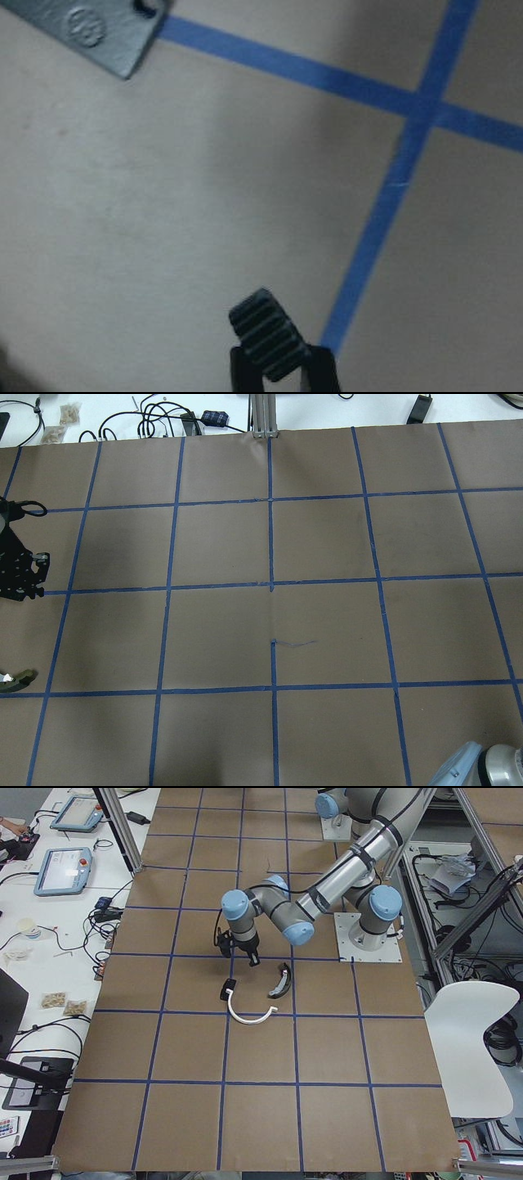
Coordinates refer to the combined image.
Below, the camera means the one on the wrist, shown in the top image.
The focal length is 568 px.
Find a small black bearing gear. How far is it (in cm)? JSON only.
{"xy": [266, 335], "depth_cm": 15.3}
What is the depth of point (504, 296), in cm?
24.0
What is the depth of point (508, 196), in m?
0.226
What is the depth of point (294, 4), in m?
0.208
